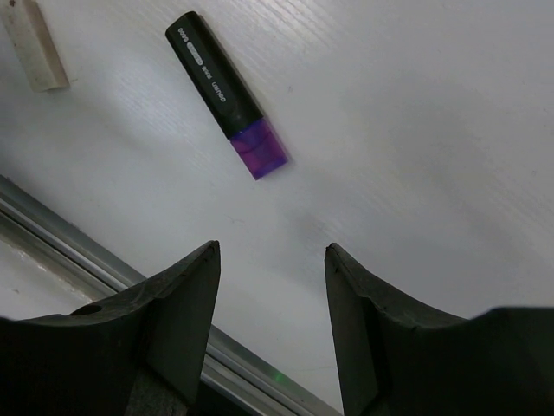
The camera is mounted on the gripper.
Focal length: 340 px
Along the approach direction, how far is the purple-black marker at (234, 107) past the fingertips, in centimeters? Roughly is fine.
10 centimeters

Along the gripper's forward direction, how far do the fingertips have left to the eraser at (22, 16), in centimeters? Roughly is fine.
14 centimeters

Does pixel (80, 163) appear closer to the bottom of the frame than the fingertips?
no

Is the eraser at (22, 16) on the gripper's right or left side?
left

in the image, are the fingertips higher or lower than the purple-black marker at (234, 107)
lower

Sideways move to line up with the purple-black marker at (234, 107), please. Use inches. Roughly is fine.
left: 1 inch

